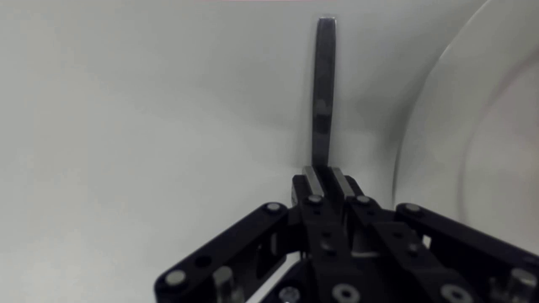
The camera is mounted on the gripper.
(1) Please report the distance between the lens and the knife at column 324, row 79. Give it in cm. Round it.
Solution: Approximately 16 centimetres.
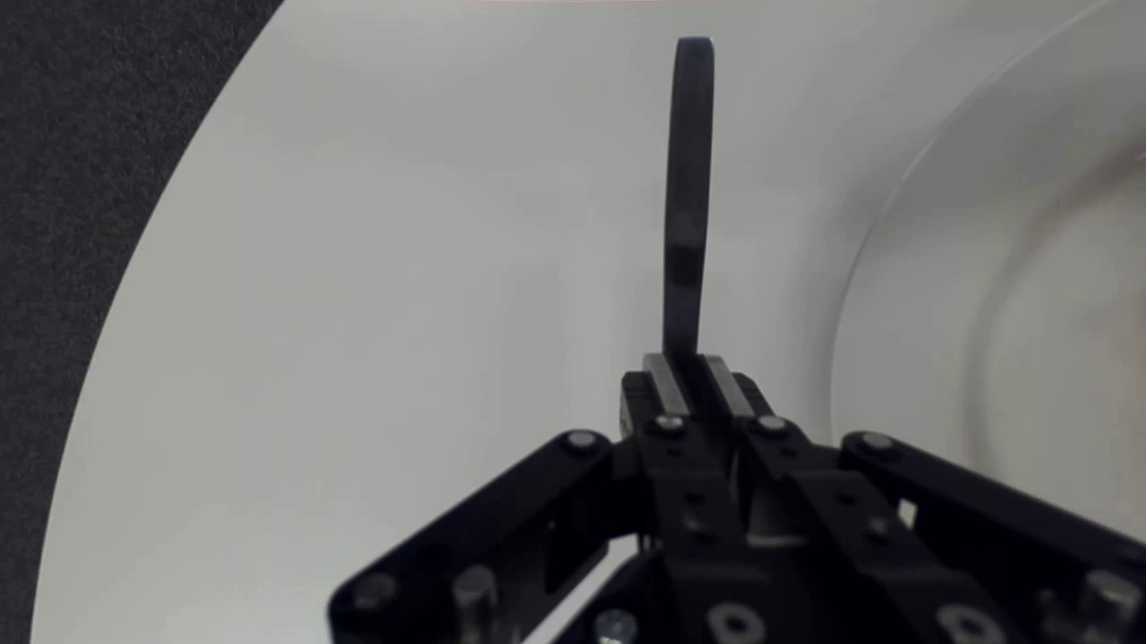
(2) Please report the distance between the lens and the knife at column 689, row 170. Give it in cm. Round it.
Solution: Approximately 16 centimetres.
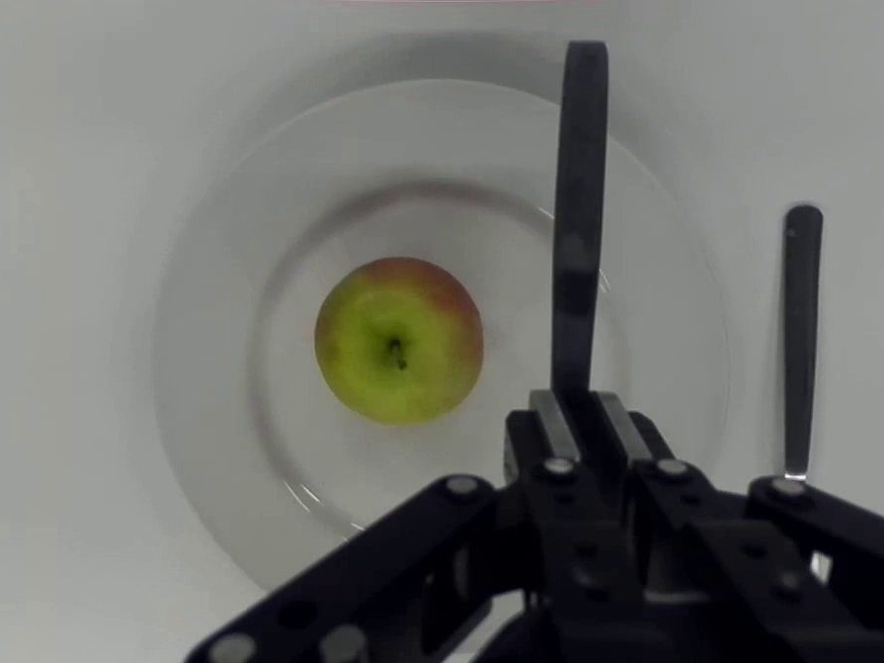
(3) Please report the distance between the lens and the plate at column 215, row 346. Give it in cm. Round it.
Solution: Approximately 31 centimetres.
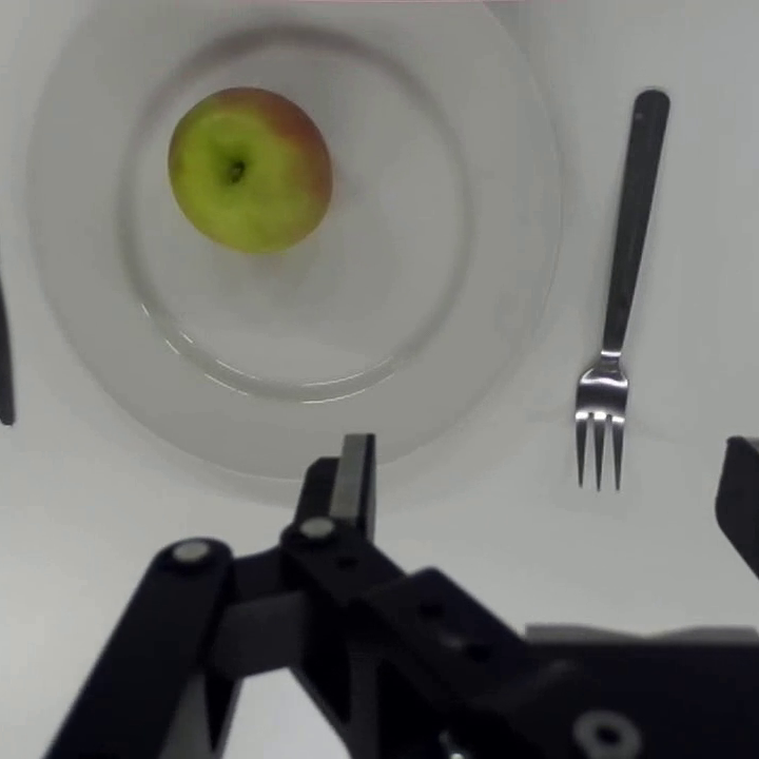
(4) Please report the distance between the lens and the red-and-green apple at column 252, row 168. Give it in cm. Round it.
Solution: Approximately 29 centimetres.
